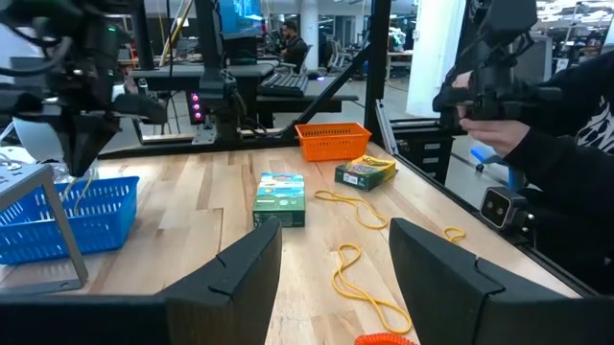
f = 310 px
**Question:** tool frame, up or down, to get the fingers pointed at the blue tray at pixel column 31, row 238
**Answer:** down

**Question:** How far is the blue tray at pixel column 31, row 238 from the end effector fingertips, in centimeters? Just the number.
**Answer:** 40.2

